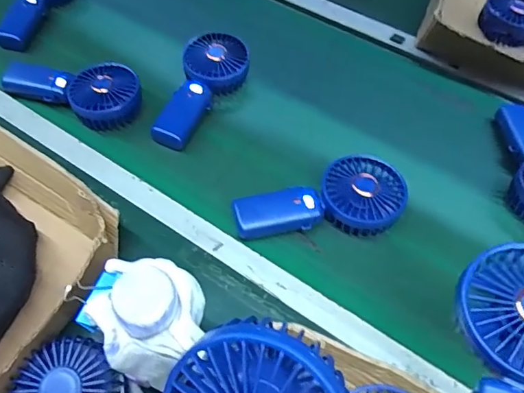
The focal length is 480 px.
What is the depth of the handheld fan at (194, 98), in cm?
61.5
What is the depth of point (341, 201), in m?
0.501
